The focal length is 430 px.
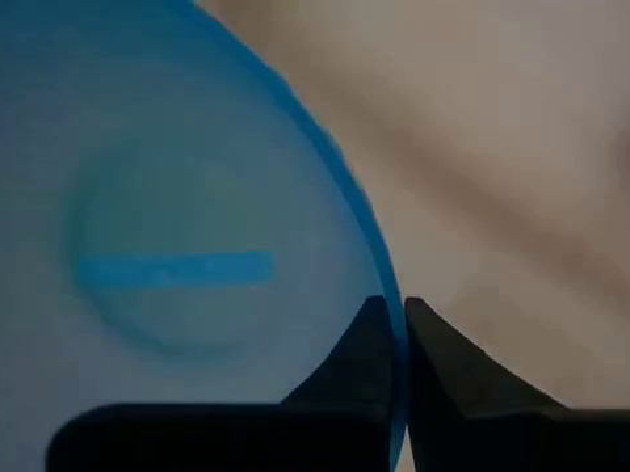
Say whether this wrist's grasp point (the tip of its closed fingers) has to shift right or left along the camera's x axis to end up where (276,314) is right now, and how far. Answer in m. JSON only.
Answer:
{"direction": "left", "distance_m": 0.033}

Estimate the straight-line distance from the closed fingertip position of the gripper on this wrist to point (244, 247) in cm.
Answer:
5.4

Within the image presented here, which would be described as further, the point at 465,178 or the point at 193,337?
the point at 465,178

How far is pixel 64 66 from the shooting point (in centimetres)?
12.9

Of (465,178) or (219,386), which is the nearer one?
(219,386)

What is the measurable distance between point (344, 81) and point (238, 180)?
0.194 meters

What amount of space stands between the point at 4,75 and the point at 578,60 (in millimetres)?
311

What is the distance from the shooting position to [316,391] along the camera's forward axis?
60 mm

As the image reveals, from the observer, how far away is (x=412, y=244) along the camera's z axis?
0.265m

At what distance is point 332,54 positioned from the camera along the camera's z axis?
0.306 metres

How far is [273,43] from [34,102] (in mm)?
216

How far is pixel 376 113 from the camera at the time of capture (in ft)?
0.951

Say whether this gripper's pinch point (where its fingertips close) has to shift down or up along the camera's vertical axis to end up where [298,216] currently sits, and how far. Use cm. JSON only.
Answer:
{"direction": "up", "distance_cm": 2.5}

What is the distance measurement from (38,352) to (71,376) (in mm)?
13

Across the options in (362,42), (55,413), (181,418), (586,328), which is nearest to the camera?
(181,418)

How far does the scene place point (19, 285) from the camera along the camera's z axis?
0.146 meters

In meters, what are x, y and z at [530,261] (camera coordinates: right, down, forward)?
(0.133, 0.016, 0.250)

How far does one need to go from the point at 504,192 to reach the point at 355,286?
180 millimetres

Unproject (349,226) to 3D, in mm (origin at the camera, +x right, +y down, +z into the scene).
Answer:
(11, -3, 126)

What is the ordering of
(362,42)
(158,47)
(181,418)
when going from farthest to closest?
(362,42)
(158,47)
(181,418)

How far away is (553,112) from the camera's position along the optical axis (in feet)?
0.878

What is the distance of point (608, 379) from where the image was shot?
228mm

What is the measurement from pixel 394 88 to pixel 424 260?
12.2cm

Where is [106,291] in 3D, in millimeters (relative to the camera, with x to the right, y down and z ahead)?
(-69, 19, 149)

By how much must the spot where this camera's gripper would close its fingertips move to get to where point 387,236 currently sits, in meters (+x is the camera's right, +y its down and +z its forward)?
(0.026, -0.019, 0.161)

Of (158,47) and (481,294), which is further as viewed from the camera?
(481,294)

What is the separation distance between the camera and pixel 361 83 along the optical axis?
29.7cm
